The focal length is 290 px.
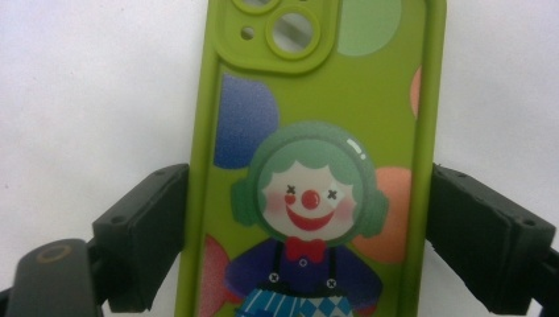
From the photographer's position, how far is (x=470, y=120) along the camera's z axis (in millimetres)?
103

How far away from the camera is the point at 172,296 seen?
0.10m

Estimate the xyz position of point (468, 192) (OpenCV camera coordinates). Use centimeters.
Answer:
(4.6, 0.8, 6.9)

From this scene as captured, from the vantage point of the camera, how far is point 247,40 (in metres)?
0.08

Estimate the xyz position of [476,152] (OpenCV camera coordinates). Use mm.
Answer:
(72, -2, 103)

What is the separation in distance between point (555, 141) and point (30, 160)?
0.624ft

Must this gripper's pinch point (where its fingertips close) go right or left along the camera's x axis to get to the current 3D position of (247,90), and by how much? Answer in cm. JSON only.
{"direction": "left", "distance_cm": 1.8}

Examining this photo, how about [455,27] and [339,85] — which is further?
[455,27]

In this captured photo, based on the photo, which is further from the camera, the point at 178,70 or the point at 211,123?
the point at 178,70

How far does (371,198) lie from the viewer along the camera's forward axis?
8.0cm

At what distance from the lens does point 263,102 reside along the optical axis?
8.0 cm

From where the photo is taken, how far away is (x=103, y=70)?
104 millimetres

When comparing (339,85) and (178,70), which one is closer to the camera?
(339,85)

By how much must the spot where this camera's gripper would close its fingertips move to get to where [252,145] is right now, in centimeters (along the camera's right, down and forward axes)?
(-1.6, -1.0, -3.2)

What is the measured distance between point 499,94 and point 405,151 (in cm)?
5.5

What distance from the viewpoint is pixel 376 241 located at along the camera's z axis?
80 millimetres

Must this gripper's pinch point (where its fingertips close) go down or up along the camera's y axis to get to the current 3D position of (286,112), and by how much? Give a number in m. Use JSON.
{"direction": "up", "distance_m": 0.019}

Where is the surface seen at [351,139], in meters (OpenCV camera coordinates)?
(0.020, -0.005, 0.080)

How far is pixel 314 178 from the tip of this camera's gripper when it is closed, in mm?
33

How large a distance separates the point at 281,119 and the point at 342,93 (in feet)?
0.06

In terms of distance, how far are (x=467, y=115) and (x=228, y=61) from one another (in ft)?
0.28

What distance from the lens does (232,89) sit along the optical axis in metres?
0.08

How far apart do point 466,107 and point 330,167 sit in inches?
2.45

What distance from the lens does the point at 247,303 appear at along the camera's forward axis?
8.1 cm

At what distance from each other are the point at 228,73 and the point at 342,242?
0.188 ft
